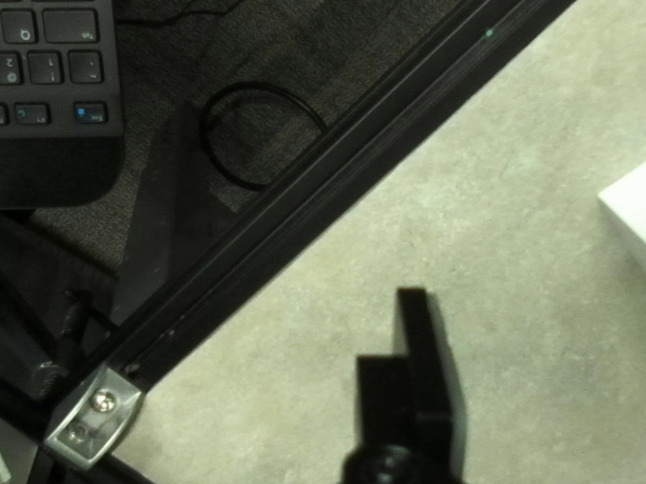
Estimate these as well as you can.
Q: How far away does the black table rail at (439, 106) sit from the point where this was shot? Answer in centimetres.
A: Close to 27.2 centimetres.
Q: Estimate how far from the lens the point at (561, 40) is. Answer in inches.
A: That's 10.5 inches.
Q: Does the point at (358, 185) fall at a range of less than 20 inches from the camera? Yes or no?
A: yes
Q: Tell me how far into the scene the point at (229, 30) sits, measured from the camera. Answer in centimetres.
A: About 121.2 centimetres.
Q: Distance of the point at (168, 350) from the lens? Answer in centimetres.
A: That's 30.3 centimetres.
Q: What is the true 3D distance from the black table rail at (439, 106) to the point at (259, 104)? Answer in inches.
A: That's roughly 39.5 inches.
